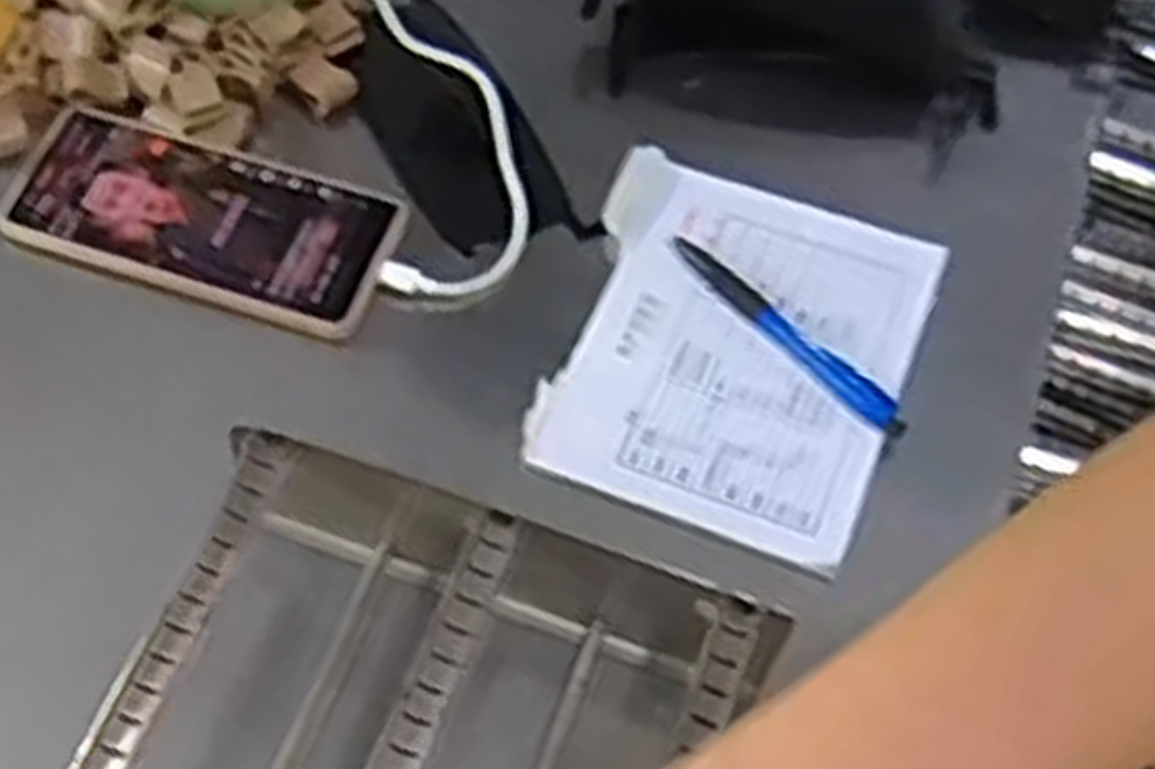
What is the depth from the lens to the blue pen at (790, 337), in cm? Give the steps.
Opposite edges: (674, 249), (903, 429)
Physical size parallel to the image plane ≈ 12.0 cm
Size in the image = √((903 - 674)² + (429 - 249)²) = 291 px
Focal length ≈ 1590 px
Distance from the camera = focal length · physical size / size in the image = 1590 · 12.0 / 291 = 65.6 cm
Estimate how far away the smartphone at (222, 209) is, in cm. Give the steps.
Opposite edges: (23, 167), (379, 273)
Physical size parallel to the image plane ≈ 15.9 cm
Size in the image = √((379 - 23)² + (273 - 167)²) = 371 px
Distance from the camera = focal length · physical size / size in the image = 1590 · 15.9 / 371 = 68.1 cm
